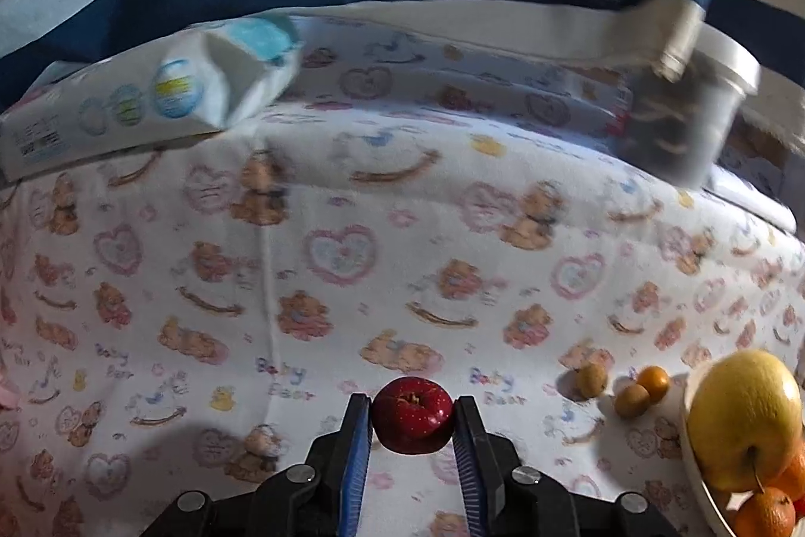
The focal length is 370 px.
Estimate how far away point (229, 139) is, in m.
0.138
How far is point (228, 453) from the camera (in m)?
0.171
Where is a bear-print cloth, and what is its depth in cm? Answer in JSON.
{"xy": [186, 312], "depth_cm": 18.7}
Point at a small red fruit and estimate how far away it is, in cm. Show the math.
Location: (411, 414)
Edge pixels: (411, 376), (411, 453)
Size in the image = 453 - 376 = 77 px
True size ≈ 2.6 cm
Distance from the camera = focal length × true size / size in the image = 370 × 2.6 / 77 = 12.5 cm
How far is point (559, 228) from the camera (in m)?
0.175
